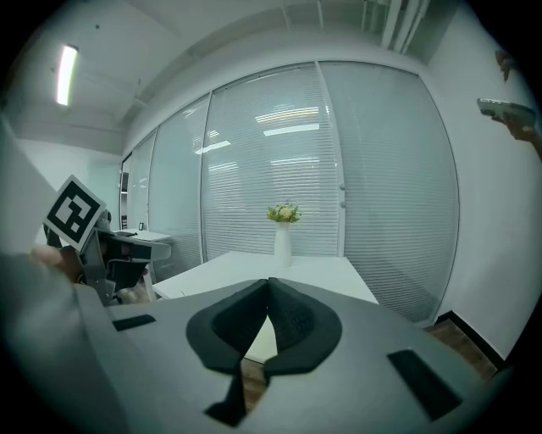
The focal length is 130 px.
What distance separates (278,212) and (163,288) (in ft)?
1.92

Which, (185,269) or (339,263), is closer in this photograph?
(339,263)

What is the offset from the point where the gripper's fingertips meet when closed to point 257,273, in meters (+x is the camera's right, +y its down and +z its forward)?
(-0.056, 0.215, 0.444)

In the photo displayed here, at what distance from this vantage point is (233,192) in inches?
35.68

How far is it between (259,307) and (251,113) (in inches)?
46.39

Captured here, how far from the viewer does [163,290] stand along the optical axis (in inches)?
13.62

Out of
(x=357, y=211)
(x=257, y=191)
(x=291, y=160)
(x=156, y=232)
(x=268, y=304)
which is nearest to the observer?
(x=268, y=304)

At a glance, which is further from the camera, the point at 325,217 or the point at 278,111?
the point at 278,111

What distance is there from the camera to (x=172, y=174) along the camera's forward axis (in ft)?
3.72

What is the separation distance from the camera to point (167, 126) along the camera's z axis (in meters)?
1.21

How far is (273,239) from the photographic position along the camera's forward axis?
82.2 centimetres

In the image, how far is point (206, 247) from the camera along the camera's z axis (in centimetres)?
100.6

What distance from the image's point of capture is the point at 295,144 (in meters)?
0.77

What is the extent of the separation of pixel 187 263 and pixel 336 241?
4.331ft

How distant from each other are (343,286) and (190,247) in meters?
1.22

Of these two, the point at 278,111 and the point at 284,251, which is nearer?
the point at 284,251

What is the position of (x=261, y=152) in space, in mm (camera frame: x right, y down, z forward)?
(-67, -434, 836)

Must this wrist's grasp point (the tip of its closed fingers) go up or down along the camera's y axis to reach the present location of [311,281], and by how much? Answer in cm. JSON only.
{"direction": "down", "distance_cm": 21.1}

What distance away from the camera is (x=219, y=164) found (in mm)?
939

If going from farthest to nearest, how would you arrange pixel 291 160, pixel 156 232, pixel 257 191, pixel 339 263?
pixel 156 232 > pixel 257 191 > pixel 291 160 > pixel 339 263

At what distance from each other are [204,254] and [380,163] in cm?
147.2

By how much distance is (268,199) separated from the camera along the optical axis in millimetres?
830

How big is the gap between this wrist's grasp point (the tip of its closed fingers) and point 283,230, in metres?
0.52

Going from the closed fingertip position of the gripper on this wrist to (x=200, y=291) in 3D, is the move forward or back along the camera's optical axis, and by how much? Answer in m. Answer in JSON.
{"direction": "forward", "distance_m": 0.278}

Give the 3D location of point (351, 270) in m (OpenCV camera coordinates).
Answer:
(0.371, 0.261, 0.507)

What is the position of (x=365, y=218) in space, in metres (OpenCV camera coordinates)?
(0.562, 0.022, 0.660)

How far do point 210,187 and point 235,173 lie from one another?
25.2 cm
